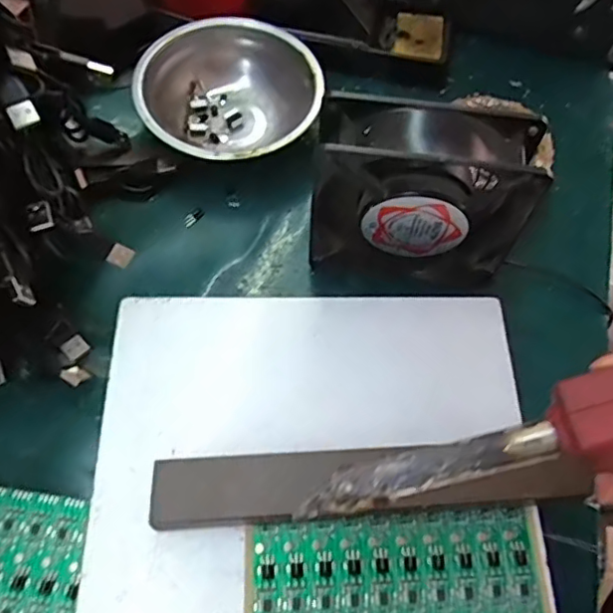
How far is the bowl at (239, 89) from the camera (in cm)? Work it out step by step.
Edge pixels: (130, 89), (325, 89)
Real size ≈ 13.8 cm
Size in the image = 325 - 130 = 195 px
Focal length ≈ 590 px
Distance from the camera = focal length × real size / size in the image = 590 × 13.8 / 195 = 41.8 cm
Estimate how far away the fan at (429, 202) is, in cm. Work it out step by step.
Edge pixels: (313, 186), (550, 186)
Real size ≈ 13.9 cm
Size in the image = 550 - 313 = 237 px
Distance from the camera = focal length × real size / size in the image = 590 × 13.9 / 237 = 34.6 cm
